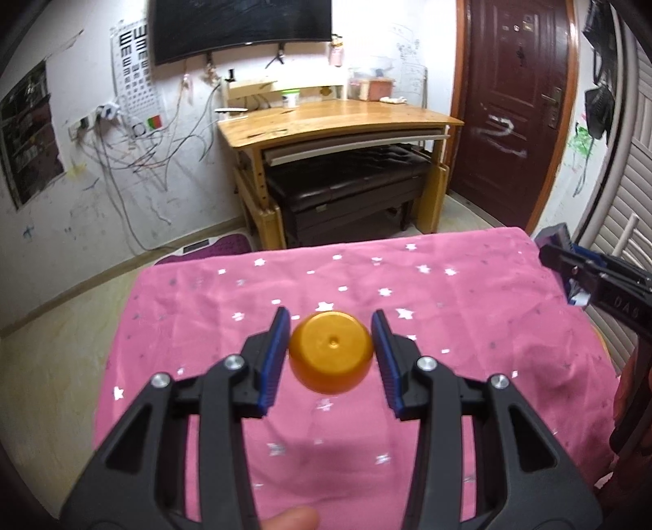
What's the z-distance of the surface at (132, 312) from the camera in cm?
approx. 22.1 centimetres

the surface at (394, 315) vs the surface at (212, 372), which is further away
the surface at (394, 315)

Guess how far the surface at (320, 277) is from the lens. In cm, please.
approx. 26.4 centimetres

